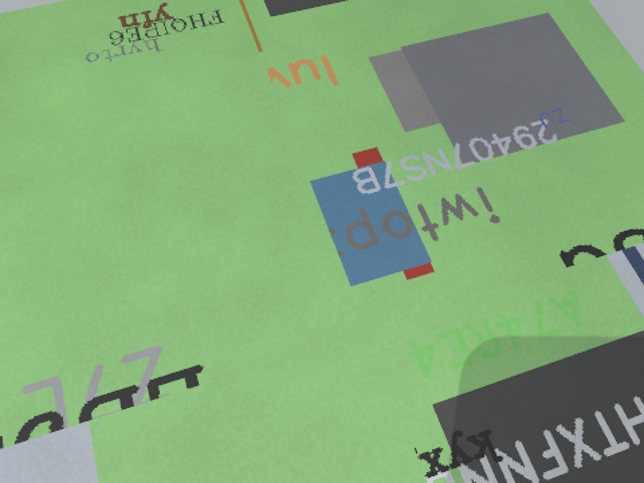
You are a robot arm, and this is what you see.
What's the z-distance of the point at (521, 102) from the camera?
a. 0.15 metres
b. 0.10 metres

a. 0.15 metres

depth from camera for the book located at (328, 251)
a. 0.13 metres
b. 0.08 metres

a. 0.13 metres

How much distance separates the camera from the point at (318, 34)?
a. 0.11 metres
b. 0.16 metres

b. 0.16 metres

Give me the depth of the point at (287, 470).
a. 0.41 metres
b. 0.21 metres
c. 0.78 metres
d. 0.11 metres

d. 0.11 metres

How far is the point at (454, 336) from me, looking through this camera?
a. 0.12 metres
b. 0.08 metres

a. 0.12 metres

